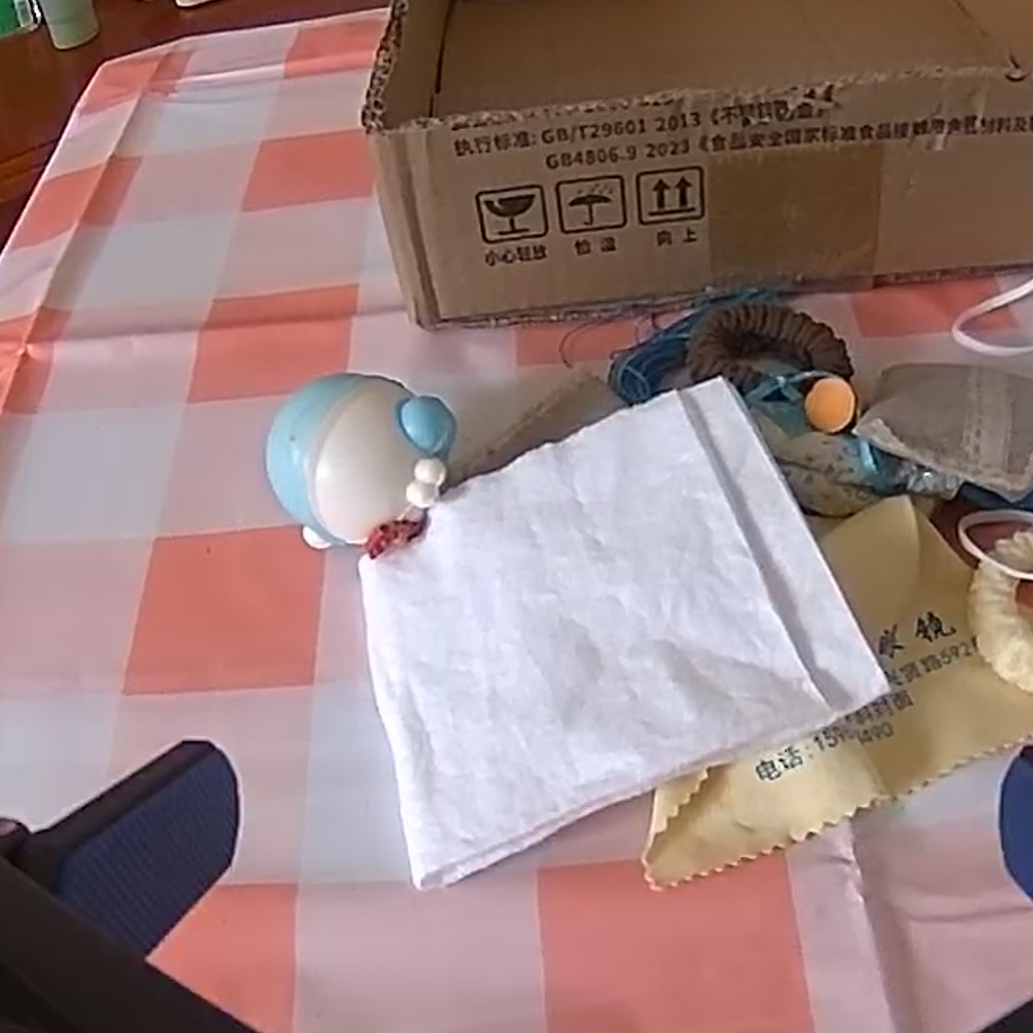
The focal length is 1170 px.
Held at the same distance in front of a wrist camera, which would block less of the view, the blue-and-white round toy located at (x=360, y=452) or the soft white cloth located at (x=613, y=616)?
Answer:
the blue-and-white round toy
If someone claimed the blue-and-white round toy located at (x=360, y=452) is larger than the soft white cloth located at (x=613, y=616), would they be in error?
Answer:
yes
